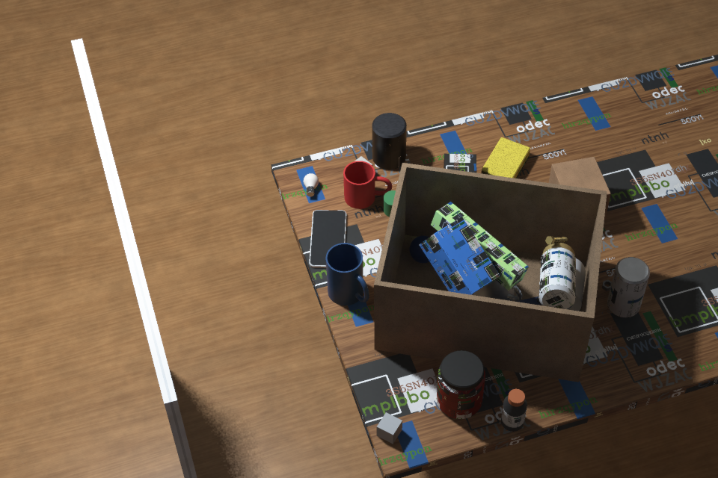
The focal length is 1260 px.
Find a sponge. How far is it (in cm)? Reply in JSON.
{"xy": [506, 159], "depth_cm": 272.3}
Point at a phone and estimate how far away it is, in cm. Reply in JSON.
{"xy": [326, 234], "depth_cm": 263.1}
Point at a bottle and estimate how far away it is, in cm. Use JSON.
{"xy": [514, 411], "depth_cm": 229.7}
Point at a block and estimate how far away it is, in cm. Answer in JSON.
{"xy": [389, 428], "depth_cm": 232.0}
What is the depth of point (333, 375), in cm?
323.9
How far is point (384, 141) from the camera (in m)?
2.67
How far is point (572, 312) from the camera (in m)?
2.25
